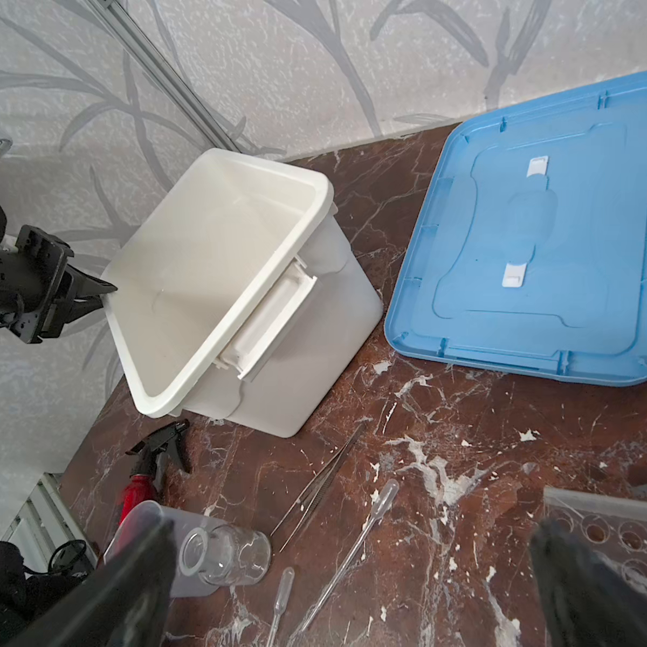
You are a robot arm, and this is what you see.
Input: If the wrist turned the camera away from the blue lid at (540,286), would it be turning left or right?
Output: left
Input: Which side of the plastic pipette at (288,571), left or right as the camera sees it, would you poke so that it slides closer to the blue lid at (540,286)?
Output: left
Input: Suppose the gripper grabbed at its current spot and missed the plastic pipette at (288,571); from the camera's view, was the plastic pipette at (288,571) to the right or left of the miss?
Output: left
